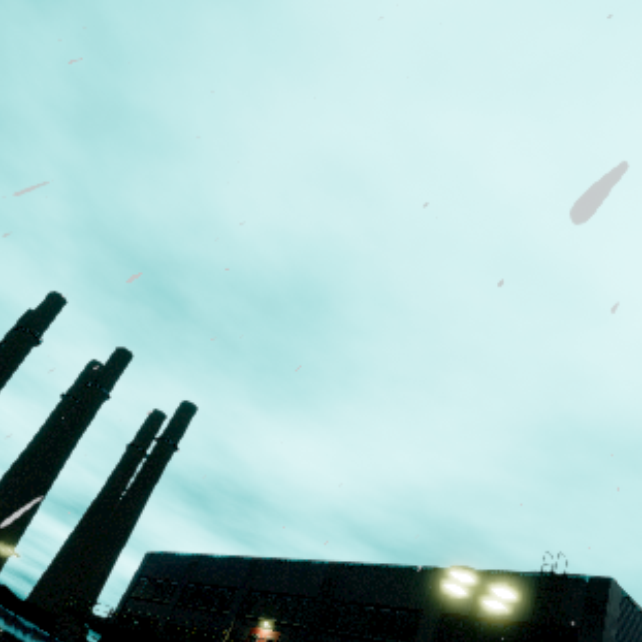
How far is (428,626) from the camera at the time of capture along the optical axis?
3249 cm

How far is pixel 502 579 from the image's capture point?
31989 mm

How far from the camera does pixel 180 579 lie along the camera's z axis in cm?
5056

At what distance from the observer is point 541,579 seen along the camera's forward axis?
30.7 meters

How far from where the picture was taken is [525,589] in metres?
30.9

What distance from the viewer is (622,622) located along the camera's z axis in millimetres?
28695

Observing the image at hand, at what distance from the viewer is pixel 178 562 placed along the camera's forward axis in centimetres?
5247
